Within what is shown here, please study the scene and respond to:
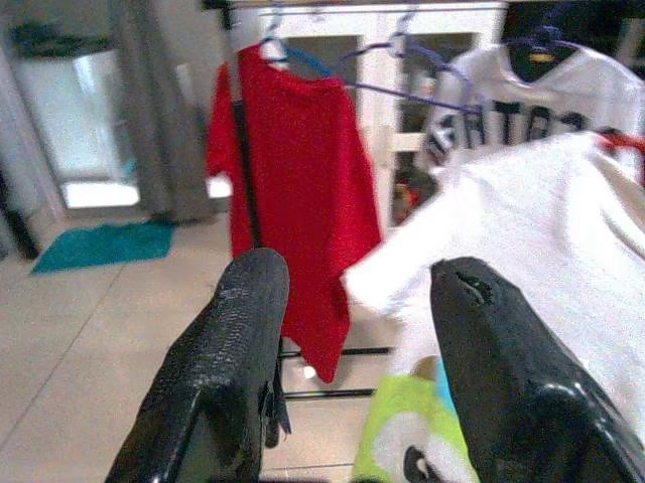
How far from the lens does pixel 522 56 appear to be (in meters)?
0.70

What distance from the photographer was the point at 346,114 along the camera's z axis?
23.83 inches

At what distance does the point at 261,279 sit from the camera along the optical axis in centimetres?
8.0

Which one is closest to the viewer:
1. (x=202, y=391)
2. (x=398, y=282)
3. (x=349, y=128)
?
(x=202, y=391)

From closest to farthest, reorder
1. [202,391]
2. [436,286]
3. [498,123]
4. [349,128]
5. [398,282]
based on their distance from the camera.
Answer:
[202,391] < [436,286] < [398,282] < [349,128] < [498,123]

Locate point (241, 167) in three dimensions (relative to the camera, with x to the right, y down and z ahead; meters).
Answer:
(-0.155, -0.133, 0.751)

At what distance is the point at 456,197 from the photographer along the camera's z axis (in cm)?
36.1

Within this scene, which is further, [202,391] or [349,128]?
[349,128]

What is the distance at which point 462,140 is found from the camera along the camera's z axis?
81.4 centimetres

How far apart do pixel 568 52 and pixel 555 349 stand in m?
0.77

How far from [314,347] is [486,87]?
0.62m

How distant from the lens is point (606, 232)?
1.029 feet

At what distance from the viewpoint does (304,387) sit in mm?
1016

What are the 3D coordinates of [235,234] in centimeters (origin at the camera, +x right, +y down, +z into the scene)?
(-20.0, -1.2, 90.6)

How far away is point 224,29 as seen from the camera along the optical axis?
2.076 feet

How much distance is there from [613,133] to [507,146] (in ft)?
0.55

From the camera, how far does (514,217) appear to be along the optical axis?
0.31 meters

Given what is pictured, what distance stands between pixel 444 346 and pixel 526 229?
9.74 inches

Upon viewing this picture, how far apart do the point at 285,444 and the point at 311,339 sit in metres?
0.24

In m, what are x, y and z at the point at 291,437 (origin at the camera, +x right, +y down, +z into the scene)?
(-0.077, 0.440, 0.913)

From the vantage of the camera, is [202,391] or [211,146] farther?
[211,146]

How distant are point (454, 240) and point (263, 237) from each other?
54.3 cm
